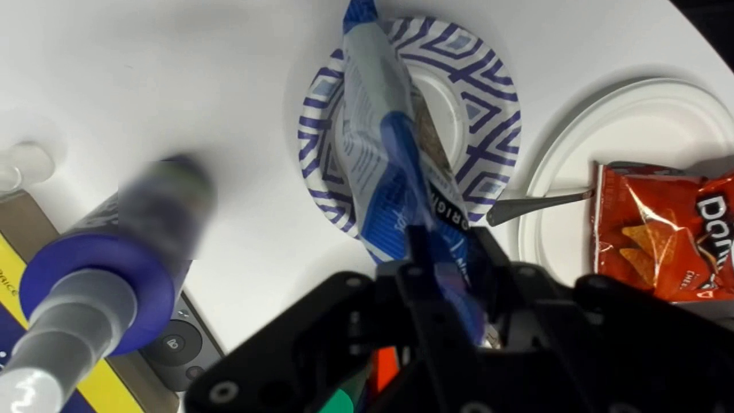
Prompt: Which object has the greater depth, the surface at x=171, y=215 or the surface at x=518, y=240?
Response: the surface at x=518, y=240

Prompt: Check which of the surface at x=628, y=22 and the surface at x=549, y=261 is farther from the camera.
Response: the surface at x=549, y=261

Prompt: Which is closer to where the photo was taken from, the surface at x=642, y=35 or the surface at x=26, y=215?
Response: the surface at x=26, y=215

Prompt: Tell me the distance from the viewpoint to the surface at x=250, y=332. (in cm) No need to be exact.
Response: 33 cm

